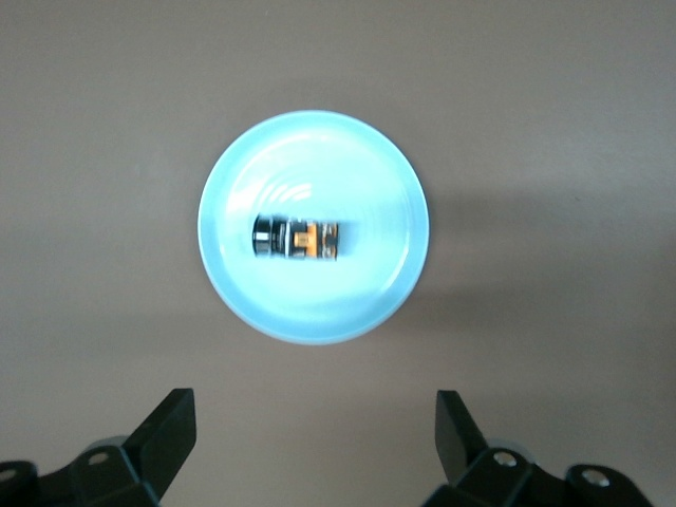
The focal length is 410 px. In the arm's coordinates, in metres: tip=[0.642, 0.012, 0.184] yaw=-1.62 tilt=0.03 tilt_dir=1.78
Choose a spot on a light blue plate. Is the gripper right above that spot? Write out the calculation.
Light blue plate: at (317, 317)
Going straight down, the gripper lands at: (335, 310)
Offset right in the picture ≈ -0.016 m
Offset up in the picture ≈ -0.006 m
Picture right, in the arm's axes = (cos(yaw), sin(yaw)) = (cos(-1.62), sin(-1.62)) = (-0.049, -0.999)
Picture up, in the arm's axes = (-sin(yaw), cos(yaw)) = (0.999, -0.049)
Move = offset right × picture right + offset up × picture up = -0.016 × (-0.049, -0.999) + (-0.006) × (0.999, -0.049) = (-0.005, 0.016) m
New position = tip + move = (0.642, 0.012) + (-0.005, 0.016) = (0.637, 0.028) m
Length of the move = √((-0.005)² + 0.016²) = 0.017 m
Lined up (within 0.02 m)? 0.017 < 0.02, so yes
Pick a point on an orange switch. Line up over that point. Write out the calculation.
Orange switch: at (301, 238)
Going straight down, the gripper lands at: (335, 310)
Offset right in the picture ≈ -0.023 m
Offset up in the picture ≈ 0.064 m
Picture right, in the arm's axes = (cos(yaw), sin(yaw)) = (cos(-1.62), sin(-1.62)) = (-0.049, -0.999)
Picture up, in the arm's axes = (-sin(yaw), cos(yaw)) = (0.999, -0.049)
Move = offset right × picture right + offset up × picture up = -0.023 × (-0.049, -0.999) + 0.064 × (0.999, -0.049) = (0.065, 0.020) m
New position = tip + move = (0.642, 0.012) + (0.065, 0.020) = (0.707, 0.032) m
Length of the move = √(0.065² + 0.020²) = 0.068 m
Lined up to begin with (within 0.02 m)? 0.068 ≥ 0.02, so no
